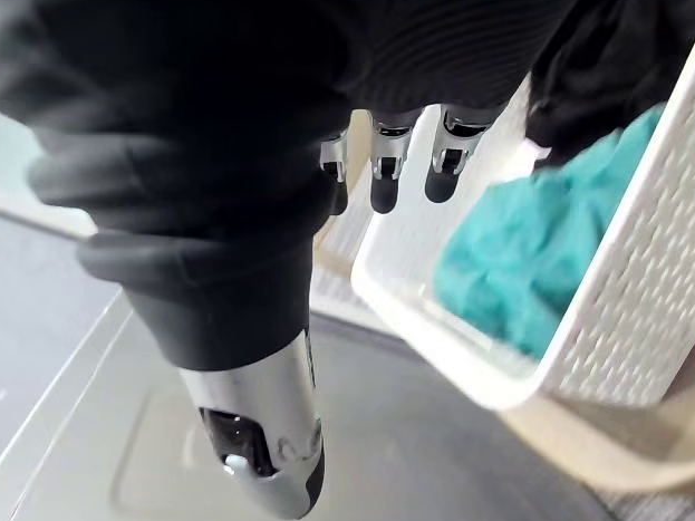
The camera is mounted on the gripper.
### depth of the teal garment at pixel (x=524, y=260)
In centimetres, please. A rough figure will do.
28

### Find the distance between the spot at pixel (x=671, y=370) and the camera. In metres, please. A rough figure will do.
0.21

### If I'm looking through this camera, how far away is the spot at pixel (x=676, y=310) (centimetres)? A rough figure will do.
19

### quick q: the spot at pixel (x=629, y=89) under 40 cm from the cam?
yes

